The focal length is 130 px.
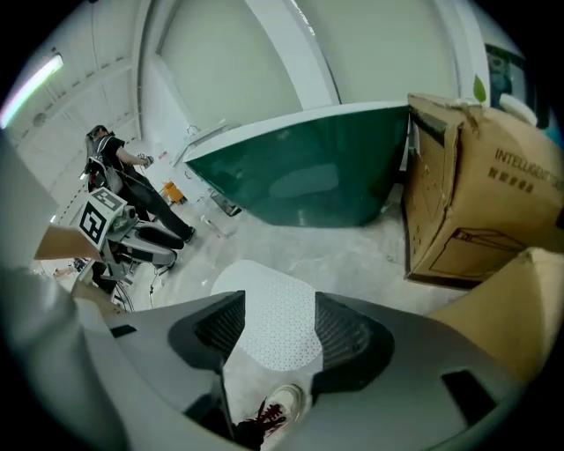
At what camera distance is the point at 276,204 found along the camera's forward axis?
658 millimetres

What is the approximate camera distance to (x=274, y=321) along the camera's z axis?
0.464m

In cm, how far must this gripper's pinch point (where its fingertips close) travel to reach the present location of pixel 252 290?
57.4

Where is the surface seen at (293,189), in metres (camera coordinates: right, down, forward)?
(0.047, -0.146, 0.525)

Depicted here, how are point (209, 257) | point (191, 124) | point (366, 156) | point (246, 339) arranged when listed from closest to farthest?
point (366, 156)
point (246, 339)
point (209, 257)
point (191, 124)

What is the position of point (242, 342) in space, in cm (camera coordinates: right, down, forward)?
(-16.0, 48.3, 43.6)

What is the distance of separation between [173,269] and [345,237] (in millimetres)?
1471

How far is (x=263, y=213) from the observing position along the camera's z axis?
79.0 centimetres

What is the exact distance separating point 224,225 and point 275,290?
0.831m

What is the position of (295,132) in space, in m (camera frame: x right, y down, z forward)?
(0.040, -0.262, 0.328)

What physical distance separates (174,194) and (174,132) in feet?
5.205

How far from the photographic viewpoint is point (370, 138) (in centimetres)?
27.9

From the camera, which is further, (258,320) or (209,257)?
(209,257)

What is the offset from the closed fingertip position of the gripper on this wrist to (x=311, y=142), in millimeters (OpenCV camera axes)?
(92, -291, 230)

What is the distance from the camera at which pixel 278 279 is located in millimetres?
595

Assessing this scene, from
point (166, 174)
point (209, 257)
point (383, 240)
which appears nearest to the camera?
point (383, 240)

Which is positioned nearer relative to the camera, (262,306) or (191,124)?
(262,306)

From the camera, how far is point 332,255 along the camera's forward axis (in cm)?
57.3

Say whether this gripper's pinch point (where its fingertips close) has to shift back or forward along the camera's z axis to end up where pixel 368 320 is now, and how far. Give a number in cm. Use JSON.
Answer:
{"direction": "back", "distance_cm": 4.8}

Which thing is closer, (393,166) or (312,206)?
(393,166)

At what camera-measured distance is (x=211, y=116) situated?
47.82 inches

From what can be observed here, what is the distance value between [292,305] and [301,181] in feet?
1.586

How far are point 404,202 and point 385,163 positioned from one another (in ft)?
1.216

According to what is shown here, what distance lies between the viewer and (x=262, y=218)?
868mm

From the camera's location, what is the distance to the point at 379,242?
51.5 centimetres

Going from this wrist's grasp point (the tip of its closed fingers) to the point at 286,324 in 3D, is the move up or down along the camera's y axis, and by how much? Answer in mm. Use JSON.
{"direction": "down", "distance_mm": 325}

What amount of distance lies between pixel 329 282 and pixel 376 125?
1.809 feet
